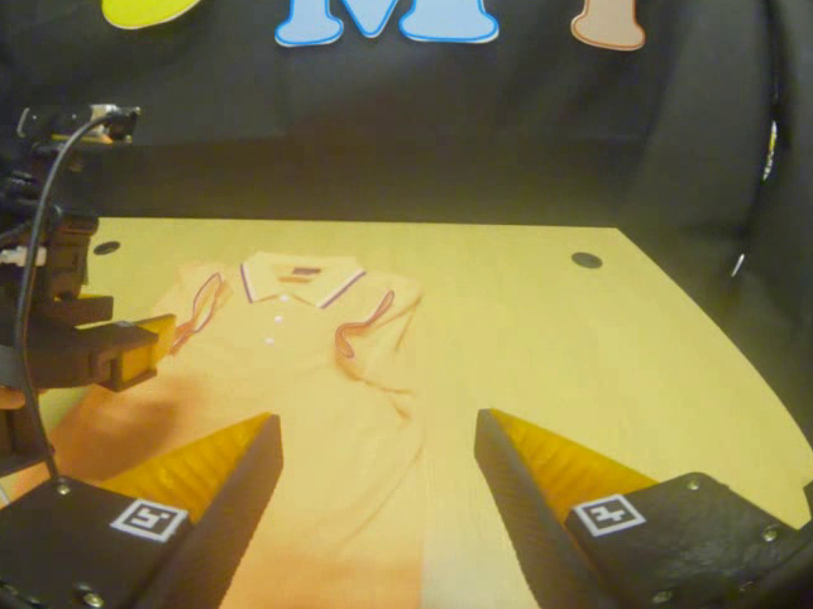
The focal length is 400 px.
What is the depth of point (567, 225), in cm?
74.0
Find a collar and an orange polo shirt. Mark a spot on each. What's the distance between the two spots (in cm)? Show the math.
Collar: pixel (310, 278), depth ≈ 55.1 cm
Orange polo shirt: pixel (288, 339), depth ≈ 43.8 cm
Offset in the image plane ≈ 6.9 cm
Depth offset = 55.1 − 43.8 = 11.3 cm
Straight-line distance = √(offset in the image plane² + depth offset²) = √(6.9² + 11.3²) = 13.2 cm
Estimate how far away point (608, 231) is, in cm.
71.3
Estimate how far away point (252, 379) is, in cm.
37.6
